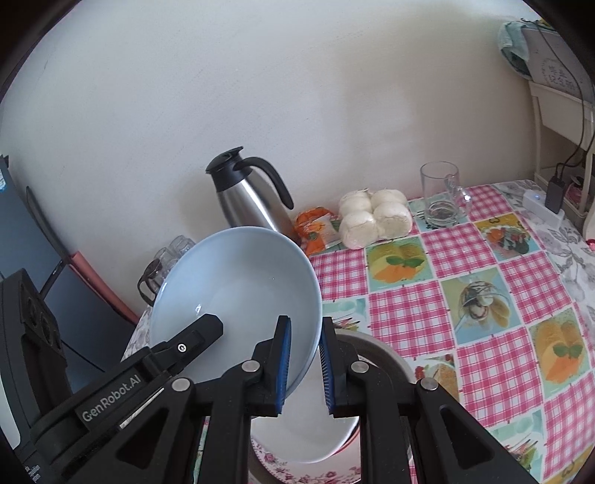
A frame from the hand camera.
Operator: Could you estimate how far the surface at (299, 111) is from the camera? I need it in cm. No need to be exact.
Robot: 43
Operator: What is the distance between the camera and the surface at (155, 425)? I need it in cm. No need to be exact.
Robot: 5
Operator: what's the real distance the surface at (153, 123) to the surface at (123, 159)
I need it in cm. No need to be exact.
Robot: 20
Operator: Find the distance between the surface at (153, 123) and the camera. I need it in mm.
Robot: 458
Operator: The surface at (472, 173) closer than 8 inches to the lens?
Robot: no
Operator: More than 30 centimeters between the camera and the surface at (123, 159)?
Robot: yes
